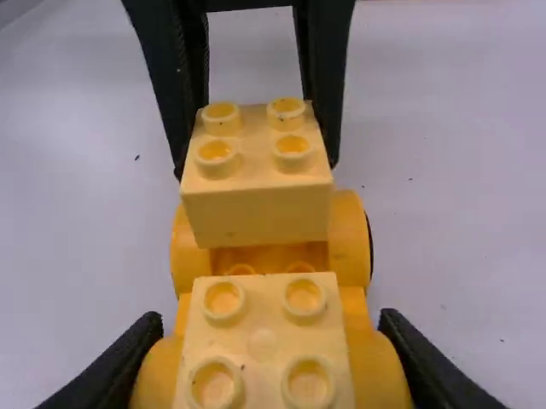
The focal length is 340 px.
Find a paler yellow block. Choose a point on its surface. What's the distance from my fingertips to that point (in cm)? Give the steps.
Where the fingertips would meet: pixel (276, 331), depth ≈ 9.5 cm
Paler yellow block: pixel (257, 185), depth ≈ 7.5 cm
Ahead = object depth - fingertip depth = 7.5 - 9.5 = -2.0 cm
Right of the fingertips ≈ -0.4 cm
Down from the fingertips ≈ -4.0 cm
Distance = √(ahead² + right² + down²) = √((-2.0)² + (-0.4)² + (-4.0)²) = 4.5 cm
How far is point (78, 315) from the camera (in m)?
0.115
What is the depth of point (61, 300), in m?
0.119
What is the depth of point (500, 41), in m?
0.237
